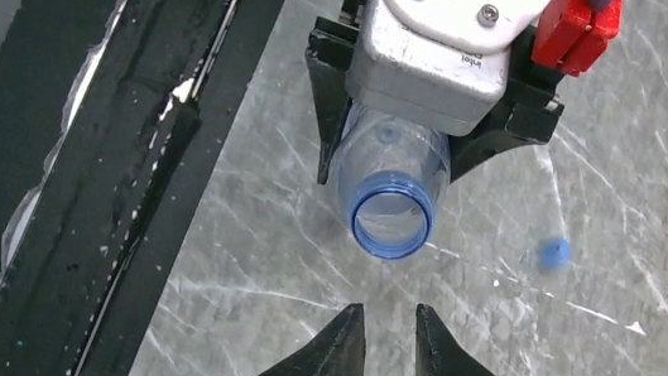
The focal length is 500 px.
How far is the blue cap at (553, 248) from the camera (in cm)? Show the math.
Actual size: about 2.9 cm
Endpoints: (553, 237), (553, 269)
Apparent size = 269 - 237 = 32 px
Distance from the camera = focal length * actual size / apparent size = 500 * 2.9 / 32 = 45.3 cm
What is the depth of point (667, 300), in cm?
50.2
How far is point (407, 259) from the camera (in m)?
0.42
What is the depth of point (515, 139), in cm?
21.9
